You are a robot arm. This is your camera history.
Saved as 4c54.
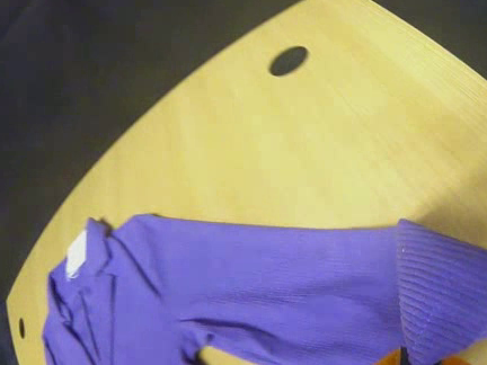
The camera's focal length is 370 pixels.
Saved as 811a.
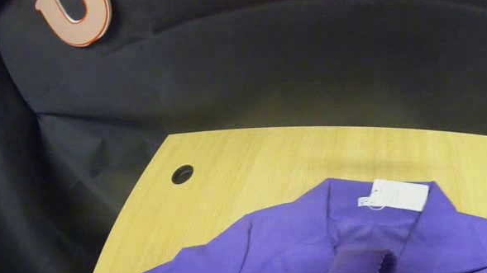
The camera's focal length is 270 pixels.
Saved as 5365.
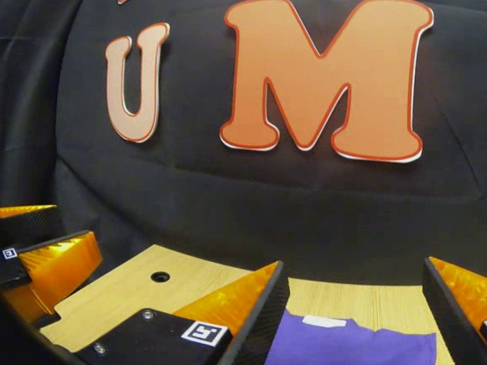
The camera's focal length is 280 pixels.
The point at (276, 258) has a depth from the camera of 63 centimetres.
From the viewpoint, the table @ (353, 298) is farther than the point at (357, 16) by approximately 23 centimetres.
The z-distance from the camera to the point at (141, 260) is 75 centimetres.
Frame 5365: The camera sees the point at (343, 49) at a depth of 34 centimetres.
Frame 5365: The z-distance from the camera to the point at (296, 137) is 45 centimetres.
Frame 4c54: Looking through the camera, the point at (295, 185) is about 34 centimetres away.
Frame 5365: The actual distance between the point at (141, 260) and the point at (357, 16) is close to 85 centimetres.
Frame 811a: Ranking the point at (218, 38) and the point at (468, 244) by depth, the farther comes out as the point at (218, 38).
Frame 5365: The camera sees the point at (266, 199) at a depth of 55 centimetres.
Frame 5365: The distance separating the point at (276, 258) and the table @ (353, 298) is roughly 21 centimetres.
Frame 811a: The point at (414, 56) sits 31 centimetres from the camera.
